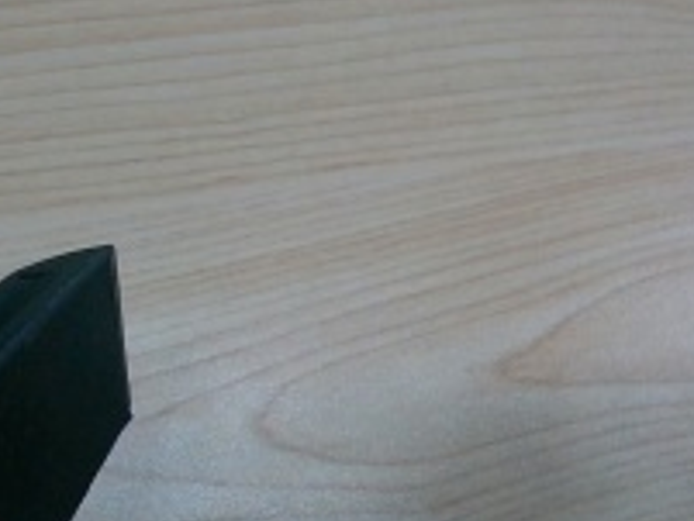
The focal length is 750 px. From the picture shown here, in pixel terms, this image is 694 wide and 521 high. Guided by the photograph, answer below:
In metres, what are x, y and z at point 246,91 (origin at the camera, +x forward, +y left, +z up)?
(0.177, 0.023, 0.040)

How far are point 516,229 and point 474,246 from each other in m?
0.010

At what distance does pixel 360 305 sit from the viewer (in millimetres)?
138

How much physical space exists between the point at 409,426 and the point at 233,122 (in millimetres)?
83

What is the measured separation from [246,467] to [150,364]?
26 millimetres

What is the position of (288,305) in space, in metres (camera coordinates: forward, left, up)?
(0.138, 0.011, -0.008)

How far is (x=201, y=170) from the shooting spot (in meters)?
0.159

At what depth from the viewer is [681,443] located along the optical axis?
4.79 inches

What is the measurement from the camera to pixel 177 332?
13.4 centimetres

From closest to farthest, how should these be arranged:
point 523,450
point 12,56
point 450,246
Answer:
point 523,450 < point 450,246 < point 12,56

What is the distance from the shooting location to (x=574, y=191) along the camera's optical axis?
0.159m

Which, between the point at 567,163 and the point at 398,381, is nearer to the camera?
the point at 398,381

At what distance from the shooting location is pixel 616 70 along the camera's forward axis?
0.611 ft

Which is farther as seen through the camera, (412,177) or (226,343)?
(412,177)

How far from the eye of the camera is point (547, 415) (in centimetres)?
12.5

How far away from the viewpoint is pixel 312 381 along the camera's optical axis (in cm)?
12.8

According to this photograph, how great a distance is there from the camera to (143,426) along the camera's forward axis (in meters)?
0.122

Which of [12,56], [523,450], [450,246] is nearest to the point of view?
[523,450]

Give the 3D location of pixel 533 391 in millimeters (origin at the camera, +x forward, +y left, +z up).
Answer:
(127, -32, -23)

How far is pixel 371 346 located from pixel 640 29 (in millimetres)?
126

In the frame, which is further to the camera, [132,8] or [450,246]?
[132,8]

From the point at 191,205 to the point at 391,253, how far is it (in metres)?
0.042
